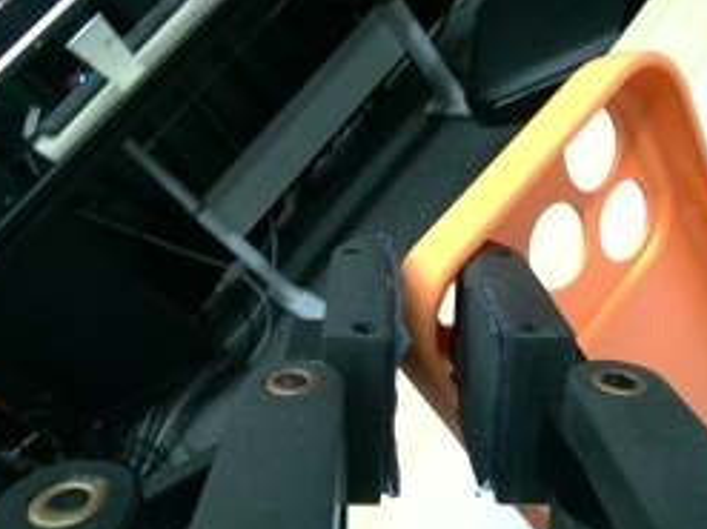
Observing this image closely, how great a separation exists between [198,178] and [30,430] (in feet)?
2.530

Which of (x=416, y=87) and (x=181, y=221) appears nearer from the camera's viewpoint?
(x=181, y=221)

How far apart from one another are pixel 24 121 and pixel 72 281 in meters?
0.358

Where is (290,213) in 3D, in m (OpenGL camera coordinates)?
(-0.207, 0.170, -2.093)

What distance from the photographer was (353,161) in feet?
6.735

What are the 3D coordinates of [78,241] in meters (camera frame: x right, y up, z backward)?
(-0.601, 0.049, -1.393)

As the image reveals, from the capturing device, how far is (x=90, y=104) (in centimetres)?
116.6

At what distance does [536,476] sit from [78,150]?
0.859m

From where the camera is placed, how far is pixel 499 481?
0.269ft

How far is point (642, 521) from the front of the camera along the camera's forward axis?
5.3cm

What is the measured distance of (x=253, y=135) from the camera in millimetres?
1732

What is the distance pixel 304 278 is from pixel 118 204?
518 millimetres

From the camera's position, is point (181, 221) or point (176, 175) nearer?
point (176, 175)

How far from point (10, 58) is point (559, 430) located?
1434mm

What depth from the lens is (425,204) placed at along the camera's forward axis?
1.618 m

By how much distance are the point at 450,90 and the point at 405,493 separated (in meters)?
1.627

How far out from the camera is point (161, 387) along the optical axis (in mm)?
1650

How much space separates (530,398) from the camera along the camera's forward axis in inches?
3.08

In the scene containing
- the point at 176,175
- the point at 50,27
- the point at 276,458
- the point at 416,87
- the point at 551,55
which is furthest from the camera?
the point at 416,87

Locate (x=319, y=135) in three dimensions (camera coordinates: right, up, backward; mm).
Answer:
(-88, 337, -1658)

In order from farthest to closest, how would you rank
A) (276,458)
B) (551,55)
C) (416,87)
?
(416,87) > (551,55) > (276,458)

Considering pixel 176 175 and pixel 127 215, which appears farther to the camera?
pixel 127 215

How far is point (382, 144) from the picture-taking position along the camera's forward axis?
2.006 meters
